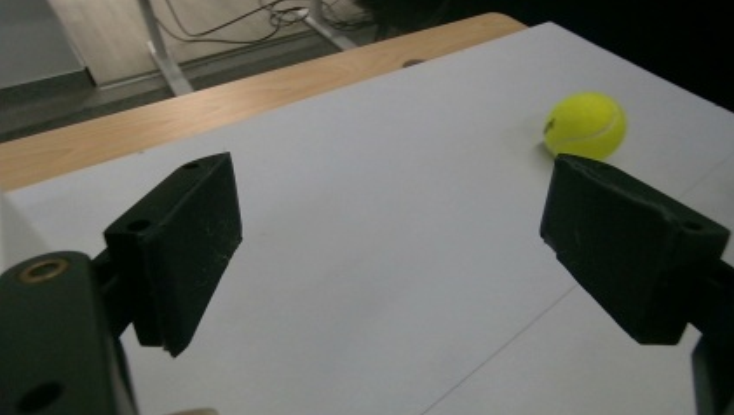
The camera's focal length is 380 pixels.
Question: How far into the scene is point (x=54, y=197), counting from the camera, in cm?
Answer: 29.8 centimeters.

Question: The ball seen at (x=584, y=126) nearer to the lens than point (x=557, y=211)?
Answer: No.

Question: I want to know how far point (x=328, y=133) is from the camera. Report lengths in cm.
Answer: 37.1 centimeters.

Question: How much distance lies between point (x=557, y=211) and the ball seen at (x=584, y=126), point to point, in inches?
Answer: 11.0 inches.

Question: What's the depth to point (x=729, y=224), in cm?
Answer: 33.2 centimeters.

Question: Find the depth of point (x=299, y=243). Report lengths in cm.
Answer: 28.5 centimeters.

